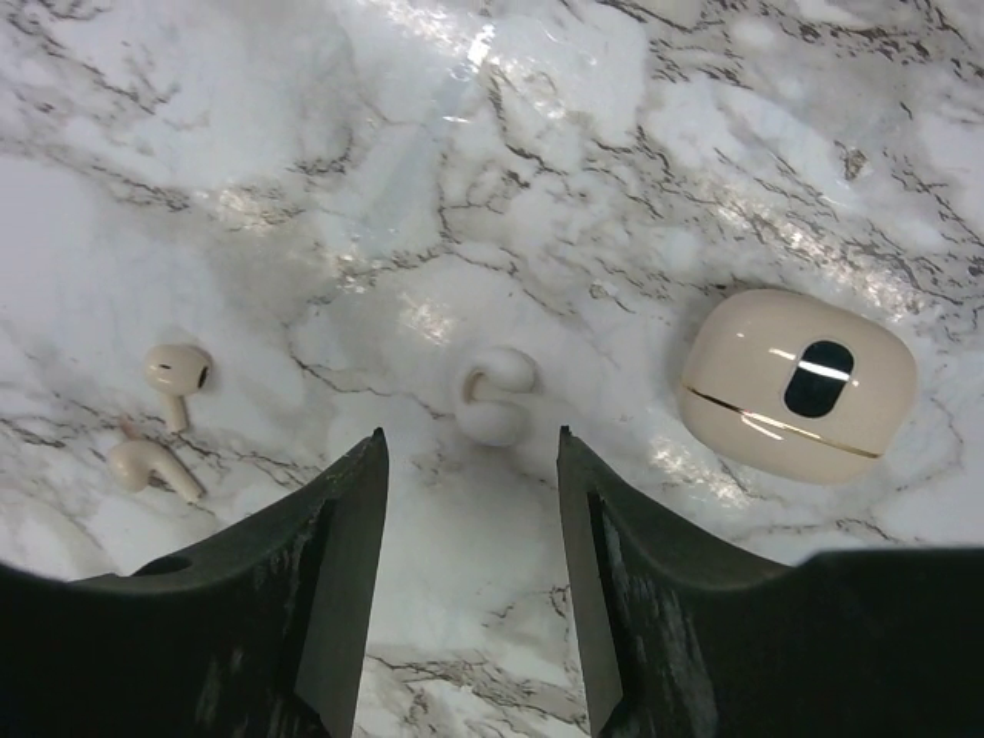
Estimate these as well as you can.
Query: Verify: TCP axis passes within 2in of the small peach round case at (x=797, y=388). Write 1 for yes and 0 for no.
Result: 0
Query: What advance is still needed to bring the fingertips level with the small peach round case at (x=797, y=388)?
Result: 0.3in
Query: I want to know the distance between the gripper fingertips and the white earbud at (x=489, y=422).
Result: 1.4in
